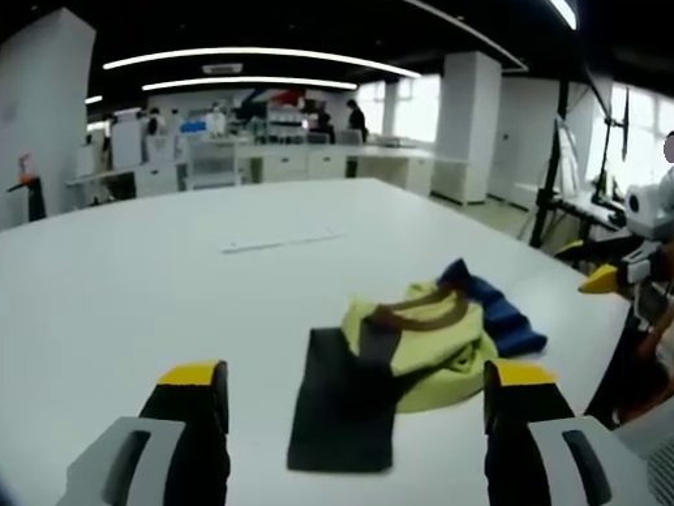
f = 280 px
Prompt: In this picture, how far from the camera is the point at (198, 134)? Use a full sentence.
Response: From where the picture was taken, the point at (198, 134) is about 198.3 centimeters away.

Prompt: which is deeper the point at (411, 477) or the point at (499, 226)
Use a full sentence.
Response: Of the point at (411, 477) and the point at (499, 226), the more remote from the camera is the point at (499, 226).

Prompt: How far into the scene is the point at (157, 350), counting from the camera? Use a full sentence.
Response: The camera sees the point at (157, 350) at a depth of 27.3 centimeters.

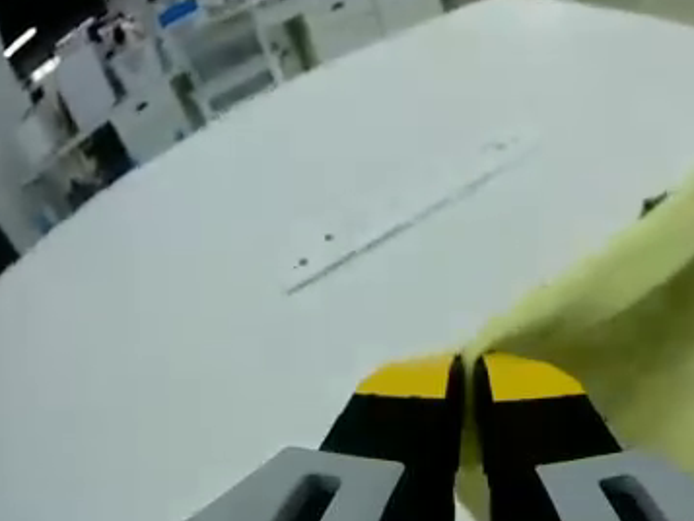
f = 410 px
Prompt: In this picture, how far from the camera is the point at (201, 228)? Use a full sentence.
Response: From where the picture was taken, the point at (201, 228) is about 51.9 centimeters away.

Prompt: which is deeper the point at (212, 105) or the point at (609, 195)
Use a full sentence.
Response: Of the point at (212, 105) and the point at (609, 195), the more remote from the camera is the point at (212, 105).

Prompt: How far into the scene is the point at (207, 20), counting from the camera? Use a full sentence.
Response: The camera sees the point at (207, 20) at a depth of 176.2 centimeters.

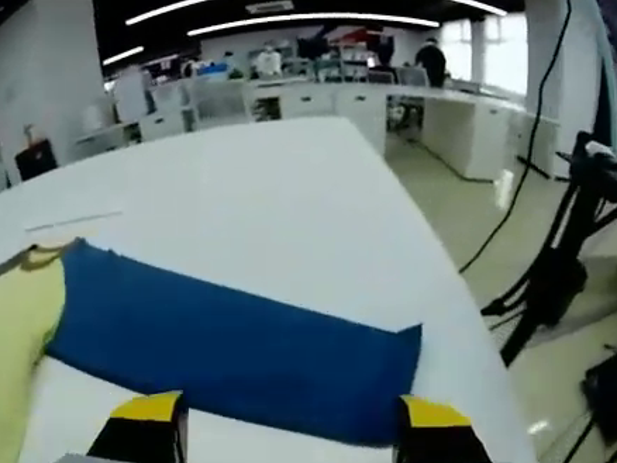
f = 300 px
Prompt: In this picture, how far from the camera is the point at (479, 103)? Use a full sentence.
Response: From where the picture was taken, the point at (479, 103) is about 210.5 centimeters away.

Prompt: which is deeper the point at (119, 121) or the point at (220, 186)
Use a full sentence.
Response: Of the point at (119, 121) and the point at (220, 186), the more remote from the camera is the point at (119, 121).

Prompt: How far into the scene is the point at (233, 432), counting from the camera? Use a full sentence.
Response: The camera sees the point at (233, 432) at a depth of 14.8 centimeters.

